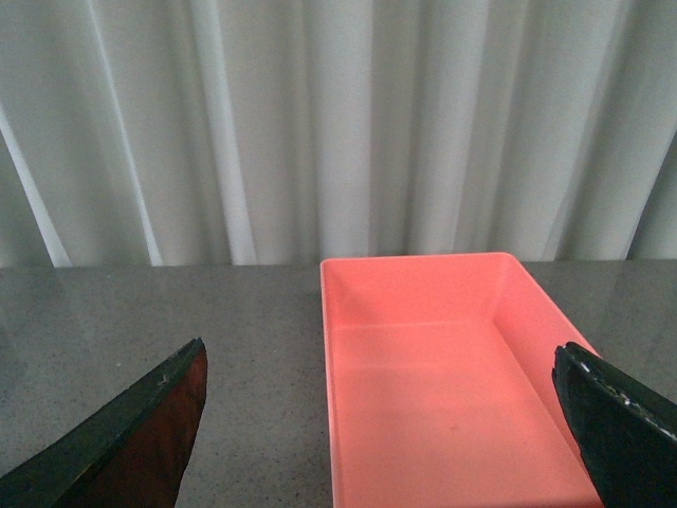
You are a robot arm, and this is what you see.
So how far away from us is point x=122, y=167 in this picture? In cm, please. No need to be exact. 64
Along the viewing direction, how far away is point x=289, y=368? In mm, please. 496
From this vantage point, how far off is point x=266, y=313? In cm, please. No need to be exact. 59
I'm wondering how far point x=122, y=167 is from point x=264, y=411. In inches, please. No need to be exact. 17
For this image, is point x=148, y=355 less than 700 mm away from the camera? Yep.
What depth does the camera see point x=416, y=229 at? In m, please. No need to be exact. 0.71
